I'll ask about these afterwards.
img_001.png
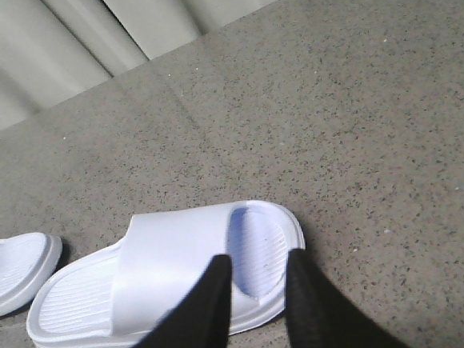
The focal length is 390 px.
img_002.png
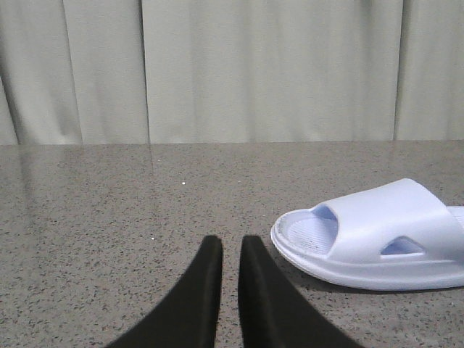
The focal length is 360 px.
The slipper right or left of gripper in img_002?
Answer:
Right.
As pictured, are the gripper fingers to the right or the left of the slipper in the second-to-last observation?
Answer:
Right.
